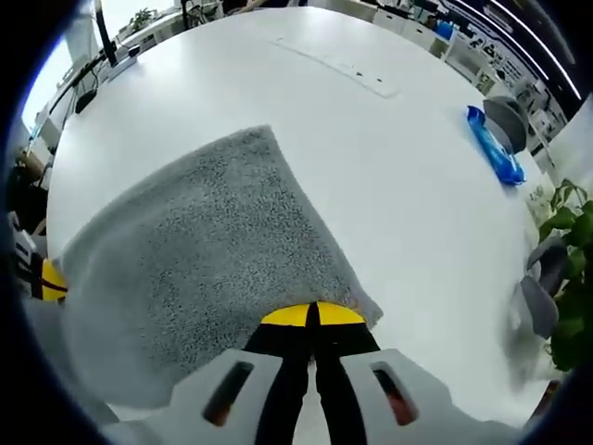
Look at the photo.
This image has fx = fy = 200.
[request] What distance is the spot at pixel (314, 309) from the camera at? Report lengths in centimetres. Roughly is fine.
[reply] 10
[request] Let me know whether the spot at pixel (203, 326) is farther from the camera than 20 cm.
[reply] no
[request] what is distance of the spot at pixel (145, 202) to the camera
Report lengths in centimetres. Roughly is fine.
[reply] 13
